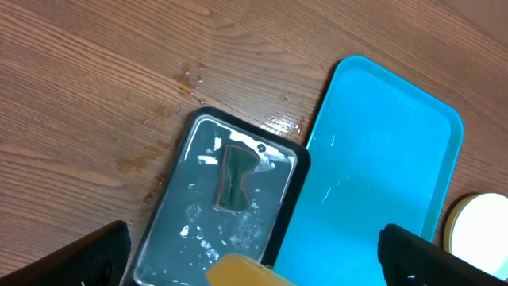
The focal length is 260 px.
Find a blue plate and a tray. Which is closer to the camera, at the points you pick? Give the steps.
Blue plate: pixel (386, 136), depth ≈ 46.6 cm
Tray: pixel (214, 219), depth ≈ 38.1 cm
Comparison: 38.1 < 46.6
Answer: tray
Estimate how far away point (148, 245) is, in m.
0.357
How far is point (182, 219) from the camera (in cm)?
36.9
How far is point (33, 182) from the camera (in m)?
0.327
